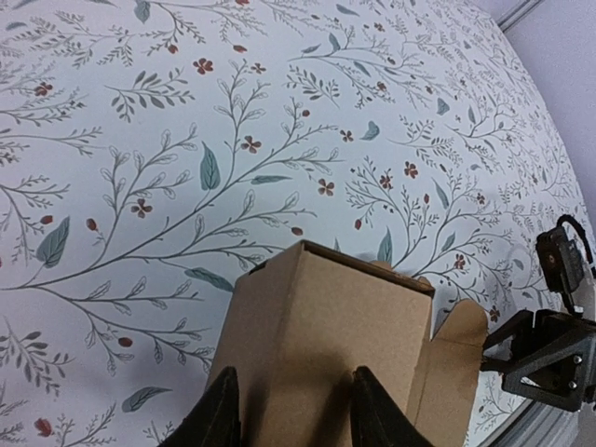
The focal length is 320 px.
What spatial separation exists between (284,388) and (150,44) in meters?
0.257

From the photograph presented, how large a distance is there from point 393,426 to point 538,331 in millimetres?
281

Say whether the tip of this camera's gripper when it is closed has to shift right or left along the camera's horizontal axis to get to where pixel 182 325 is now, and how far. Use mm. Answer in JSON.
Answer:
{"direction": "left", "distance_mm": 65}

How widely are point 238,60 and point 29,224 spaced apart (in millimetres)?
199

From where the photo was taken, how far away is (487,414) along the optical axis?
0.230m

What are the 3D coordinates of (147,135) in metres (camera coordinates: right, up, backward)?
(-0.099, 0.056, -0.192)

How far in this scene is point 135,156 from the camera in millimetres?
185

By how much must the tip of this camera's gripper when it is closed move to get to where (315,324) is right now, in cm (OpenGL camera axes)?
(0.6, 1.9, -0.4)

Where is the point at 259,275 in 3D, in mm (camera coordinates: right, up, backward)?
(-15, -24, -134)

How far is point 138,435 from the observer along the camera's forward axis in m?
0.138

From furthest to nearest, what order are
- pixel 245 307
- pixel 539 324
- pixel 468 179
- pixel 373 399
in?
pixel 468 179, pixel 539 324, pixel 245 307, pixel 373 399

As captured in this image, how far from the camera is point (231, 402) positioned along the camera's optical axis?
7.8 centimetres

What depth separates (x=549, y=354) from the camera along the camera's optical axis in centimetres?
16.4

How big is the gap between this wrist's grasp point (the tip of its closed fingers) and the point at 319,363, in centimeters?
1.0

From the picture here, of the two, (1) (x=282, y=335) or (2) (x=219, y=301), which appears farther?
(2) (x=219, y=301)

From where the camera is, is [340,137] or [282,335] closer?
[282,335]

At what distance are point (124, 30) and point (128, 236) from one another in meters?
0.177

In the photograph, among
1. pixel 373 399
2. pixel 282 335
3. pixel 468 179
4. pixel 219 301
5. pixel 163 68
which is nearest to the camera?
pixel 373 399

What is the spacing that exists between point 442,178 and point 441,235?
6.0cm

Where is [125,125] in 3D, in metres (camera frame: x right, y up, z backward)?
(-0.115, 0.063, -0.188)

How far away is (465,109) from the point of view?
13.71 inches

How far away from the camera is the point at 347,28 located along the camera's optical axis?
307 millimetres

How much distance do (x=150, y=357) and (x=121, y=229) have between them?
77mm

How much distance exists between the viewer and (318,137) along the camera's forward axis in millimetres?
243

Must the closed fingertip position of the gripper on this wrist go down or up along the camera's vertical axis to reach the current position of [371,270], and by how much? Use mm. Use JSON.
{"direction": "up", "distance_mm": 34}

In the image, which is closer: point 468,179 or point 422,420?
point 422,420

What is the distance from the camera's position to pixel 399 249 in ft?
0.791
